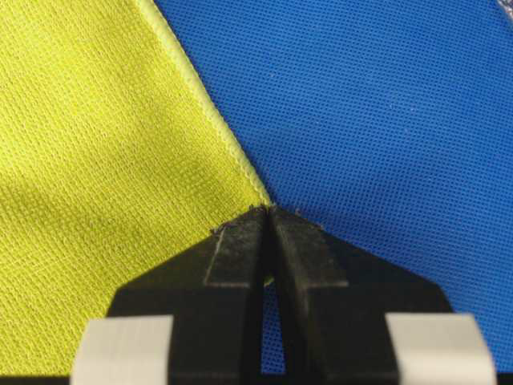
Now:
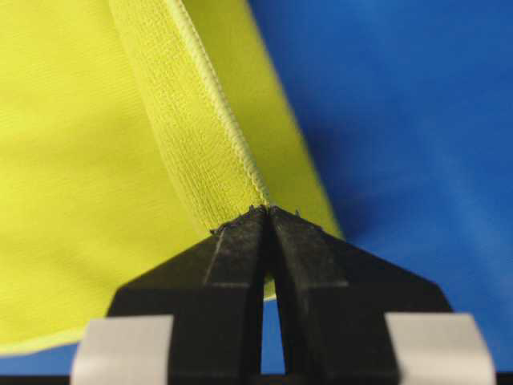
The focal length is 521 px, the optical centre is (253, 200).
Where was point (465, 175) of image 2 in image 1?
hidden
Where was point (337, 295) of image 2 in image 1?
on the gripper
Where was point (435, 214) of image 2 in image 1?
hidden
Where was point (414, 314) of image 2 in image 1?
on the gripper
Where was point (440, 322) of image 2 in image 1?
on the gripper
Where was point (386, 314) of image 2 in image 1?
on the gripper
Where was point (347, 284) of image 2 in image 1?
on the gripper
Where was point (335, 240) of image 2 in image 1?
on the gripper
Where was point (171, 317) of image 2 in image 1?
on the gripper
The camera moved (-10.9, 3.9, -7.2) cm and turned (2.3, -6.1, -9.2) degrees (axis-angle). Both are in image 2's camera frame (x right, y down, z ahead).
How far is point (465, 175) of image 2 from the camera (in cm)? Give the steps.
Match in image 1: hidden, so can't triangulate
Depth ≈ 24.8 cm
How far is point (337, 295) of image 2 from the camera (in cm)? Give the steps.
Match in image 1: it moves with the camera, so can't triangulate
Depth ≈ 8.5 cm
